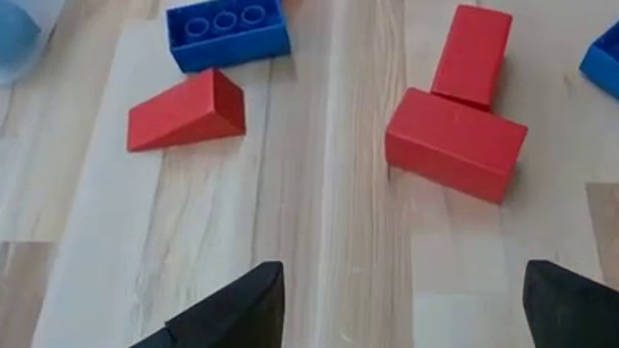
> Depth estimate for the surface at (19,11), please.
approx. 30.8 centimetres
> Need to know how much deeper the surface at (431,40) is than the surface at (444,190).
approx. 4.6 centimetres
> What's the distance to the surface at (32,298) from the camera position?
approx. 25.4 centimetres
